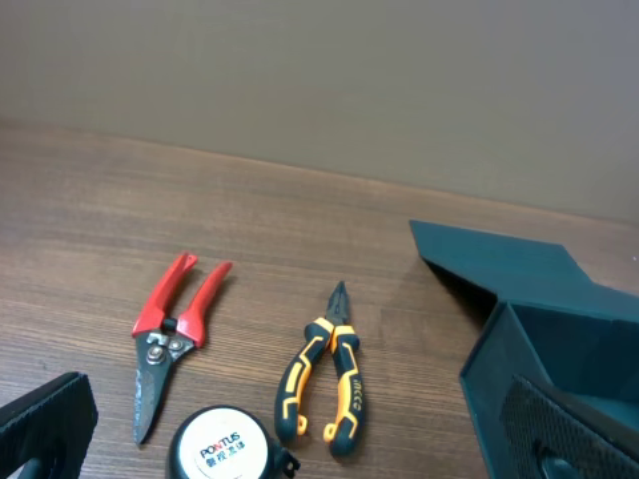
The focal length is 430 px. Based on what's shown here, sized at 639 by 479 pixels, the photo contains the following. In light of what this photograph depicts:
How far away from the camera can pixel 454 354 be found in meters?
0.36

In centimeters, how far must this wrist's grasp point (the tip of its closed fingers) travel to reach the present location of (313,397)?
21.3

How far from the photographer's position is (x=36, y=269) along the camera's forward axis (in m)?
0.35

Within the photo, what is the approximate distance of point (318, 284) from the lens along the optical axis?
1.319 ft

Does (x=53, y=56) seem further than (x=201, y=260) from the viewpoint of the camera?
Yes

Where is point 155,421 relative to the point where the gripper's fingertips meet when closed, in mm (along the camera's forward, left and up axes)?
(162, 95, -76)

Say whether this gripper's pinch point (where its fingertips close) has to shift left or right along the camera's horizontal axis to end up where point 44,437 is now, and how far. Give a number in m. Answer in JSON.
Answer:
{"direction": "left", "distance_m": 0.045}

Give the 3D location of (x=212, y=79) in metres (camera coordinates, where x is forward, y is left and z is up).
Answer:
(0.558, 0.140, 0.209)

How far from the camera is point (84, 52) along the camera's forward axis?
1.776ft

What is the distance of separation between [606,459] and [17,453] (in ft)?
0.31

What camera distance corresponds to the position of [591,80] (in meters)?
0.55

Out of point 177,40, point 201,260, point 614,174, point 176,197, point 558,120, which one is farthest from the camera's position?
point 614,174

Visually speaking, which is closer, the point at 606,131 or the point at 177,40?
the point at 177,40

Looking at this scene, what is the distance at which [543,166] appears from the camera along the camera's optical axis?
61.7 centimetres

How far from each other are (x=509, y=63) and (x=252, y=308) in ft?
1.45

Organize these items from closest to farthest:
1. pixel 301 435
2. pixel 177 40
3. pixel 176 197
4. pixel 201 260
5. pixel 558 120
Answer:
pixel 301 435 → pixel 201 260 → pixel 176 197 → pixel 177 40 → pixel 558 120

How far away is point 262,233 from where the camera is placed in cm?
45.5

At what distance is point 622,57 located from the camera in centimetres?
53.8

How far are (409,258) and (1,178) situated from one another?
1.476 ft

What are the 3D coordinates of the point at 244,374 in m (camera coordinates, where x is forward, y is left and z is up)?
(0.300, 0.053, -0.095)

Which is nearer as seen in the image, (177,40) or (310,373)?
(310,373)

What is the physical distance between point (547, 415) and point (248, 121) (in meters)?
0.56

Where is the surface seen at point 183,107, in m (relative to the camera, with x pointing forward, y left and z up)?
(0.578, 0.185, 0.179)

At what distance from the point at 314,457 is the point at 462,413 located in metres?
0.12

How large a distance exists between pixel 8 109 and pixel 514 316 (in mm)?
676

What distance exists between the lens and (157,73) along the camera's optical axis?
55.6 cm

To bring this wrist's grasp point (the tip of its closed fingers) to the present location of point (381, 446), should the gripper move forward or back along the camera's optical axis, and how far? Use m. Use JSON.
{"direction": "forward", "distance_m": 0.179}
